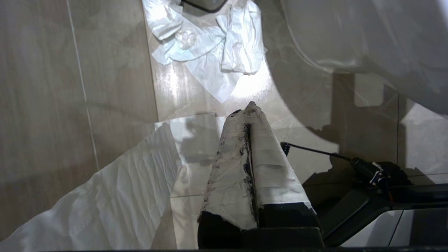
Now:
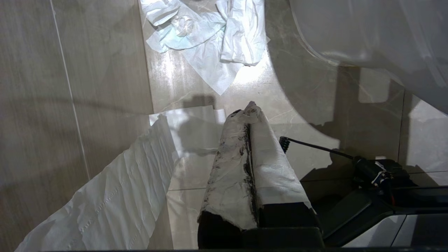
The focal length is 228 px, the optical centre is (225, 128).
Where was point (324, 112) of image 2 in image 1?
[322, 117]
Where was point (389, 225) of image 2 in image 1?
[387, 219]
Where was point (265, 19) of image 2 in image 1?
[262, 31]
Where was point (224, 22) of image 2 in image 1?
[224, 35]
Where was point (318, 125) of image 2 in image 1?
[317, 130]
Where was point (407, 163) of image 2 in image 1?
[406, 166]
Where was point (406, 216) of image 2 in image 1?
[403, 211]
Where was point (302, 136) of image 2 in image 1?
[302, 141]
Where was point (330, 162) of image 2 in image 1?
[330, 166]
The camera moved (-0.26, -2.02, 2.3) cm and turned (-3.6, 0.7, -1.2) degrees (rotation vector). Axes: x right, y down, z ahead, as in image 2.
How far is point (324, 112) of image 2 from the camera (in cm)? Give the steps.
Match in image 1: (322, 117)
Lens distortion: small
With the camera's turn undone = (322, 117) rotated by (3.6, -0.7, 1.2) degrees = (320, 105)
Shift in y = 105 - 112 = -7 px, too small to triangulate
Depth ≈ 57.0 cm
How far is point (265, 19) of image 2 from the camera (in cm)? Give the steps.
Match in image 1: (262, 31)
Lens distortion: small
With the camera's turn undone = (262, 31) rotated by (3.6, -0.7, 1.2) degrees = (262, 15)
Shift in y = 15 - 19 = -4 px, too small to triangulate
Depth ≈ 52.6 cm
